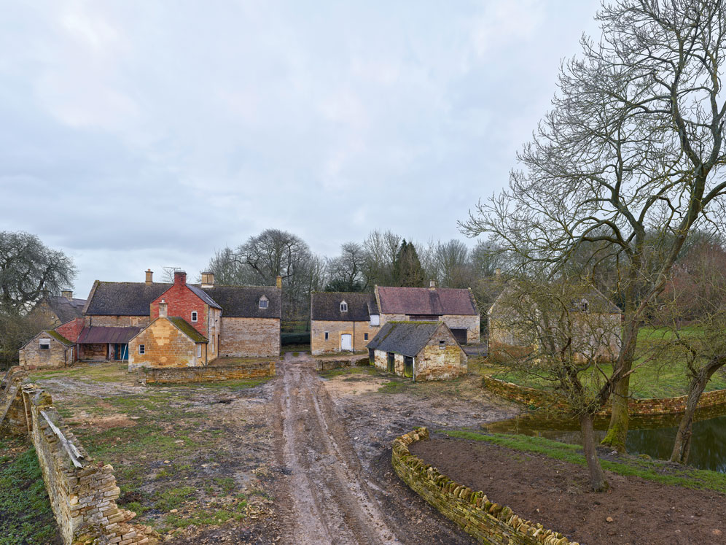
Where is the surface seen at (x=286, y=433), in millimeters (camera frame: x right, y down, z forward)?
(-2775, 5786, 13503)

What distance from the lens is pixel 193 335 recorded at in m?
26.0

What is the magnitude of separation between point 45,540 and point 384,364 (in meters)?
21.2

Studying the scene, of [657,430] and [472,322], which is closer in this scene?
[657,430]

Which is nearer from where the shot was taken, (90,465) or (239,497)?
(90,465)

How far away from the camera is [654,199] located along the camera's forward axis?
962 centimetres

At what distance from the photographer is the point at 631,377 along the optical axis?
21490 mm

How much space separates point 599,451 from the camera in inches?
461

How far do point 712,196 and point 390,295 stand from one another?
98.7 feet

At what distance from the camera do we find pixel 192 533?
7.10 m

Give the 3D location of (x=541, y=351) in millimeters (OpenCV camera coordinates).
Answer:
(3632, 1612, 7839)

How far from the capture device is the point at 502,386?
20.3 m

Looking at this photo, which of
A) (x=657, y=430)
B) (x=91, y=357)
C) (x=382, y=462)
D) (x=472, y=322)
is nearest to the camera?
(x=382, y=462)

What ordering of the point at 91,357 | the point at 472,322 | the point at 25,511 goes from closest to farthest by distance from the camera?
the point at 25,511 < the point at 91,357 < the point at 472,322

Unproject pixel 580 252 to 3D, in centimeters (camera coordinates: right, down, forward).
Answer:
(761, -69, 1349)

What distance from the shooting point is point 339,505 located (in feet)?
28.0

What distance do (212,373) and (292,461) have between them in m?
14.1

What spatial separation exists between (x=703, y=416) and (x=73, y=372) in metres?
36.4

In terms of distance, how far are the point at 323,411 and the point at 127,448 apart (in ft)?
25.0

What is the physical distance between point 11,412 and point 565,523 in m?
16.4

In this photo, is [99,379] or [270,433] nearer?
[270,433]

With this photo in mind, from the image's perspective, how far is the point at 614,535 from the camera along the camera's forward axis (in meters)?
6.42

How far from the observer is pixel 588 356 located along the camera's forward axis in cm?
749
